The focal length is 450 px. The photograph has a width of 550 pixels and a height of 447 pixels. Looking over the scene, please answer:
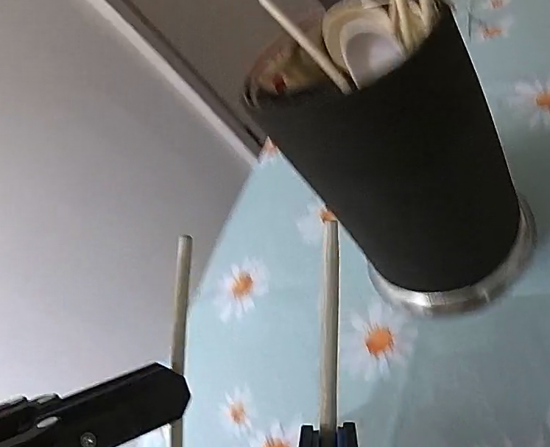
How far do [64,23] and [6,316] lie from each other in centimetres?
99.6

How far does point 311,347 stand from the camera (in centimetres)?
30.4

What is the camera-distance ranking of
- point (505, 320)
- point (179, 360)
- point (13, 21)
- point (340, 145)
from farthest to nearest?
point (13, 21) > point (505, 320) > point (340, 145) > point (179, 360)

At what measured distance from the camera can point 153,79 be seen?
1.660 metres

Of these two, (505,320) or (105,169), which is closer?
(505,320)

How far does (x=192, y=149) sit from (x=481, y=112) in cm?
167.5

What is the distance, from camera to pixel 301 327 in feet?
1.051

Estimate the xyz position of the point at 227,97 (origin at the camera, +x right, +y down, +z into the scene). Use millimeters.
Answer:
(-192, -502, 1737)

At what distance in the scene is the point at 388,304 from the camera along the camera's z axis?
28.8cm

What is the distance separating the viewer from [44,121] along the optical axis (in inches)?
52.04

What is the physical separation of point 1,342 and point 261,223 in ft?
3.715

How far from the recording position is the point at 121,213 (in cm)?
153.0

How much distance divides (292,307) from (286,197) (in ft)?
0.415

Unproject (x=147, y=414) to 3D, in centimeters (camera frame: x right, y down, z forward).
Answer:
(-4.2, 5.8, 13.0)

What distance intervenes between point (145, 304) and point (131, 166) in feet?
1.642

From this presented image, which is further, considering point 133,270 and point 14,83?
point 133,270

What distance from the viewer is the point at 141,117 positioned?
5.306 feet

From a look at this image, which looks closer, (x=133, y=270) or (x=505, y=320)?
(x=505, y=320)

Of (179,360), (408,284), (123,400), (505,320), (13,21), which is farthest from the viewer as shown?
(13,21)

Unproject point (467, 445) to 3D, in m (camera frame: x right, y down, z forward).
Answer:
(0.101, 0.114, 0.200)

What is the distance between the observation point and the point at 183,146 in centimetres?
175.9

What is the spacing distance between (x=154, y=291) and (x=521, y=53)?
146.5 centimetres

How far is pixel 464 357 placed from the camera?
0.233m
